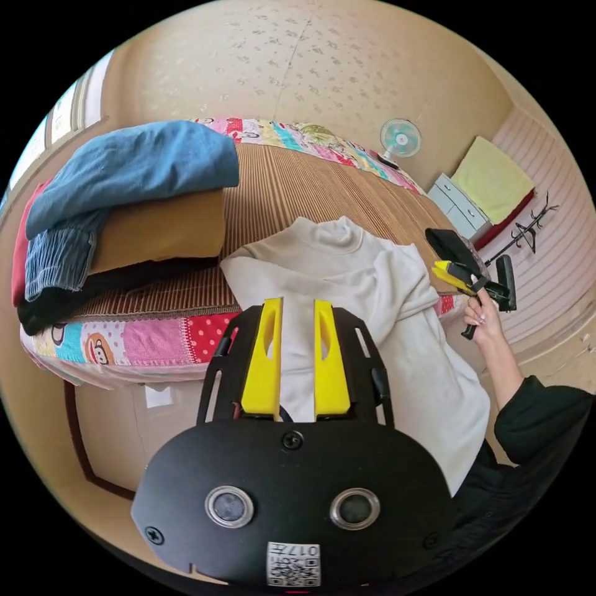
From the look of it, the point at (264, 204) is 479 millimeters from the camera.
The camera is separated from the patchwork quilt @ (155, 338) by 256 millimeters.
From the look of it, the bed @ (298, 186) is 585 millimeters from the camera.
Measured in 3D, the distance from the patchwork quilt @ (155, 338) to the bed @ (298, 186) is 664 millimeters.
The point at (361, 209) and the point at (413, 197) differ in depth, and the closer of them is the point at (361, 209).
